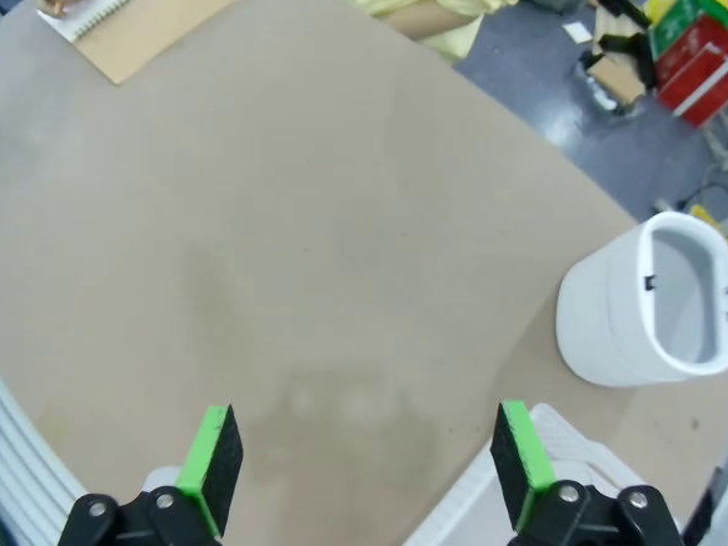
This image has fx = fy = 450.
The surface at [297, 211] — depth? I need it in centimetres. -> 42.5 cm
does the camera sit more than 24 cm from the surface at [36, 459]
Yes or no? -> yes
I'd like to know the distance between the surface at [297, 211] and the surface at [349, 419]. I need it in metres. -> 0.196 m
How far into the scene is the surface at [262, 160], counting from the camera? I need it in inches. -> 17.2 in
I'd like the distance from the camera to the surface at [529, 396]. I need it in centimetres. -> 39.6 cm
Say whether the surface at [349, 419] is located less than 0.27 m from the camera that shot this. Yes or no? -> no
